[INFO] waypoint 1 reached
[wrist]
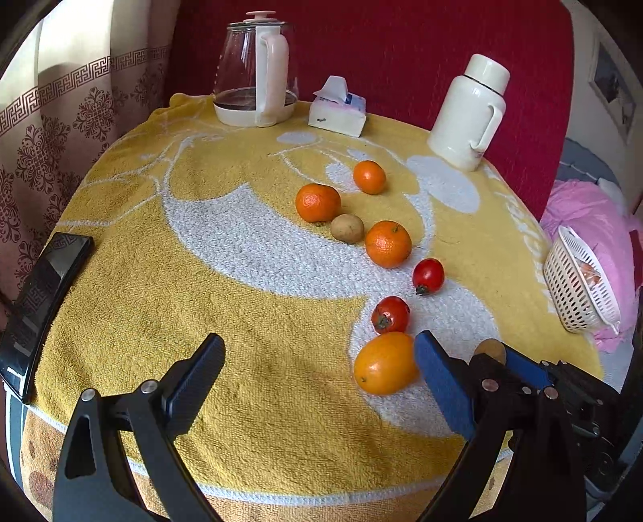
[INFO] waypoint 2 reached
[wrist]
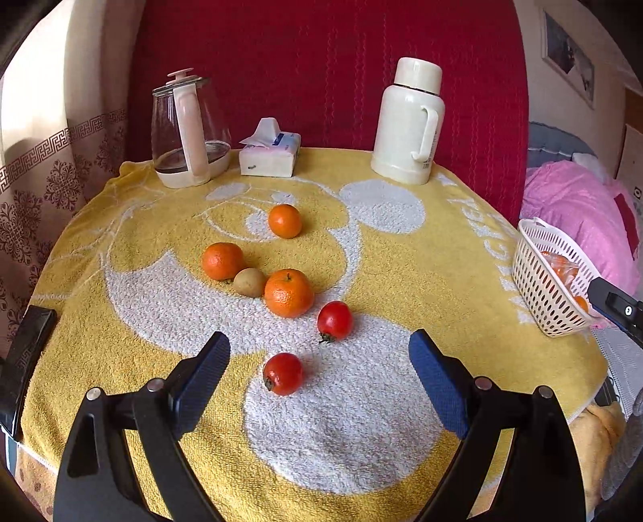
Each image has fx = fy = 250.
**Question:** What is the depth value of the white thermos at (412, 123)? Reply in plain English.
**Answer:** 14.0 in from the camera.

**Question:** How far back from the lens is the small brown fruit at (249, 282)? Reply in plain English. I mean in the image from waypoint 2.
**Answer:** Maybe 7.9 in.

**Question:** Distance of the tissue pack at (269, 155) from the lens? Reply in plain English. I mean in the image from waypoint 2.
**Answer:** Its depth is about 14.7 in.

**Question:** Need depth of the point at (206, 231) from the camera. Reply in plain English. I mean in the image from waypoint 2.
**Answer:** It's roughly 10.9 in from the lens.

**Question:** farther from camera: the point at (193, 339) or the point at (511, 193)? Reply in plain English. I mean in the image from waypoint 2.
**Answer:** I think the point at (511, 193).

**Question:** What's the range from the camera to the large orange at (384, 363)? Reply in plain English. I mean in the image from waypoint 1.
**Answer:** Maybe 4.8 in.

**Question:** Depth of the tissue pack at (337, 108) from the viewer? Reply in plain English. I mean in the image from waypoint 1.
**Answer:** 13.6 in or so.

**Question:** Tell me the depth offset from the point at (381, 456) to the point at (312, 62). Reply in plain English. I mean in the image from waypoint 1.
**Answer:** The point at (312, 62) sits 19.4 in further back.

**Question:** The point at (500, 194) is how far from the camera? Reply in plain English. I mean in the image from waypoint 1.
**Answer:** I'd say 15.2 in.

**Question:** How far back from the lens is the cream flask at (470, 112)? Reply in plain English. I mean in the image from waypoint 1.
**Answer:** The cream flask at (470, 112) sits about 12.8 in away.

